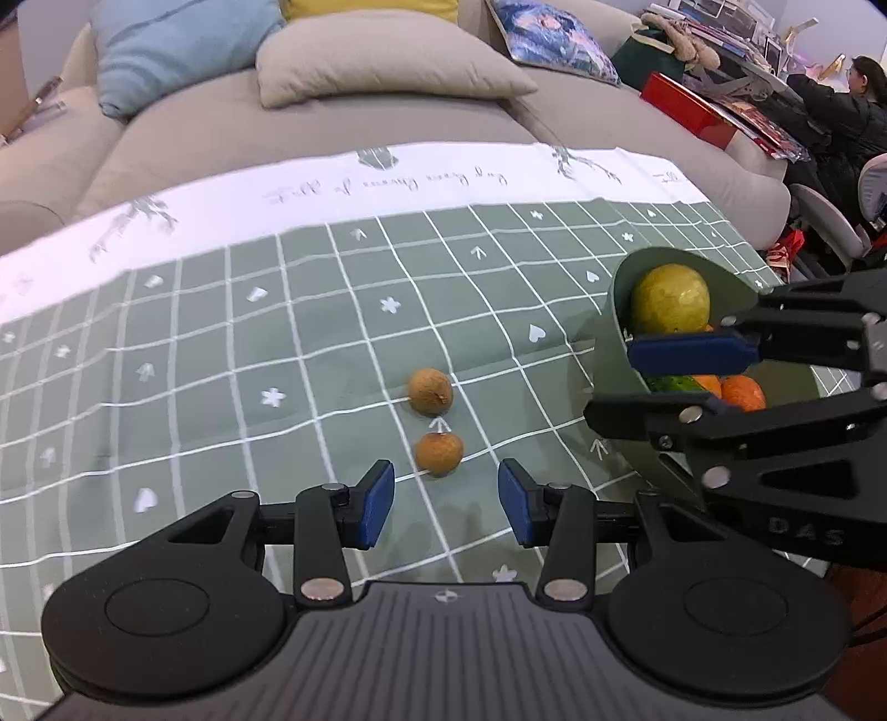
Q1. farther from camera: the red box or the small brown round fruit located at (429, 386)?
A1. The red box

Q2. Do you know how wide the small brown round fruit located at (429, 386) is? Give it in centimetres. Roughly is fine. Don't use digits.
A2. Three centimetres

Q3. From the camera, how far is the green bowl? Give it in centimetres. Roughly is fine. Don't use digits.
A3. Twenty-five centimetres

